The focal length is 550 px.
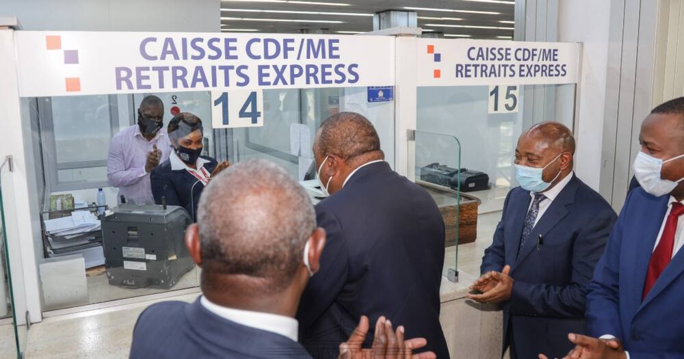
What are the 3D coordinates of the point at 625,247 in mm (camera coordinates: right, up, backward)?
(804, -194, -1565)

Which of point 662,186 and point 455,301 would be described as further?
point 455,301

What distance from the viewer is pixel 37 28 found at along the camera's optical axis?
16.8ft

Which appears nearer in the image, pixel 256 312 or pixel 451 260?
pixel 256 312

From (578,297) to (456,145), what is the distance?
0.80m

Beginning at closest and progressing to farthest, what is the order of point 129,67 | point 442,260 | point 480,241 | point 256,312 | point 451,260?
point 256,312 → point 442,260 → point 129,67 → point 451,260 → point 480,241

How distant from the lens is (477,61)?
2.77 m

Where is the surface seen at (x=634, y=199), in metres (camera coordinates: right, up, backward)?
(0.87, -0.06, -1.64)

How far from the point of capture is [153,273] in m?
2.24

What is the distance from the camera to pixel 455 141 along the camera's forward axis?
7.59 ft

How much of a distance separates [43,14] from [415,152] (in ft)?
13.5

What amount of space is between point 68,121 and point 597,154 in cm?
393

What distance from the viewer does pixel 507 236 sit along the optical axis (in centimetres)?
207

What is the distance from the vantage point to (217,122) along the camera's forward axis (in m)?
2.36

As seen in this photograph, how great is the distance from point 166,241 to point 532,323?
4.71ft

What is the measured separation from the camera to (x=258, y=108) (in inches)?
94.5

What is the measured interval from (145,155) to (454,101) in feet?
6.51

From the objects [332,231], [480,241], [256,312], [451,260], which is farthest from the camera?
[480,241]

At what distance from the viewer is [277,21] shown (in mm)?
11930

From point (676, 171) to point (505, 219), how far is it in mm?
741

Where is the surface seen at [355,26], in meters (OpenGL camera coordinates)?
(0.34, 3.86, -13.89)

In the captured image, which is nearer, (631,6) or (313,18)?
(631,6)

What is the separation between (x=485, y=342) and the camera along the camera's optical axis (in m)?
2.36
